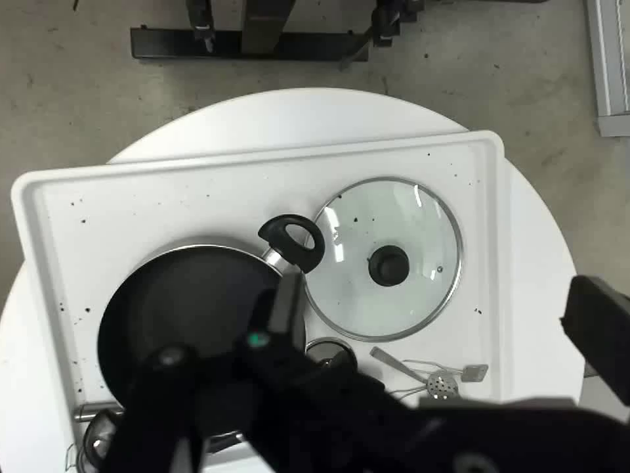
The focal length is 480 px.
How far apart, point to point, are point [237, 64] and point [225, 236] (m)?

0.8 m

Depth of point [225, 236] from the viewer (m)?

0.7 m

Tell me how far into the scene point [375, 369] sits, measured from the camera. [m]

0.7 m

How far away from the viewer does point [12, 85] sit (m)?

1.3 m

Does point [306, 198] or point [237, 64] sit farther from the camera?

Point [237, 64]

